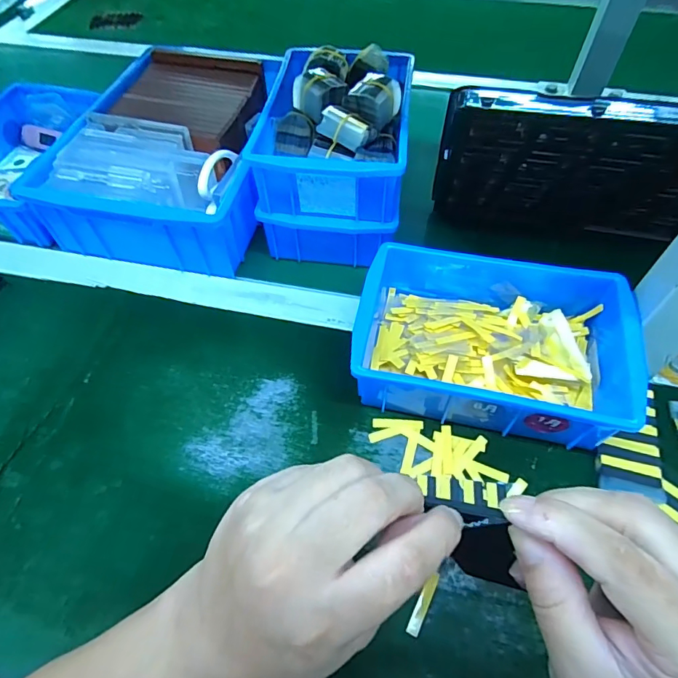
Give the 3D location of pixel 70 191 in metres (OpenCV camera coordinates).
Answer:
(-0.250, -0.137, 0.427)

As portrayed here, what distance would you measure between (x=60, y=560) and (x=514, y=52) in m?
0.963

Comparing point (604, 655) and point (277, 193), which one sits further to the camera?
point (277, 193)

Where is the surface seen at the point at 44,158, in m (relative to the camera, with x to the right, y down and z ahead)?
(-0.286, -0.176, 0.446)

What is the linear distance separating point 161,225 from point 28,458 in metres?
0.219

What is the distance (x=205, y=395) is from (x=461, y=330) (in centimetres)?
22.1

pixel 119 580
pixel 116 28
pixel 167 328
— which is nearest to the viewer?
pixel 119 580

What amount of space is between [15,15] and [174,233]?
0.768 m

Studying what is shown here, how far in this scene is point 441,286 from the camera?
0.424m

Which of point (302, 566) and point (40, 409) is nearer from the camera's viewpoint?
point (302, 566)

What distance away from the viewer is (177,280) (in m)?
0.457

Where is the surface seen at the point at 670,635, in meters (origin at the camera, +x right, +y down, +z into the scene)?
(0.104, 0.093, 0.145)

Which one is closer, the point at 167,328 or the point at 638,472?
the point at 638,472

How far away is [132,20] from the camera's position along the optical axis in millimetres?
841

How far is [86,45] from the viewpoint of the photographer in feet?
2.672

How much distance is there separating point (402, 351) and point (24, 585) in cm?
30.9

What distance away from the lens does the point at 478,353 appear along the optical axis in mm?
374

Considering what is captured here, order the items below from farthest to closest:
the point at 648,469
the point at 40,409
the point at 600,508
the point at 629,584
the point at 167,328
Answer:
1. the point at 167,328
2. the point at 40,409
3. the point at 648,469
4. the point at 600,508
5. the point at 629,584

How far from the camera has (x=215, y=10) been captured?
84.5 centimetres

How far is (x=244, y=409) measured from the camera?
14.83 inches

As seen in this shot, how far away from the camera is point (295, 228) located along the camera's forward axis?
1.420ft

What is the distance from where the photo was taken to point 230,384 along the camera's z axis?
0.390 m

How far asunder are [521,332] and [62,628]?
1.287 ft
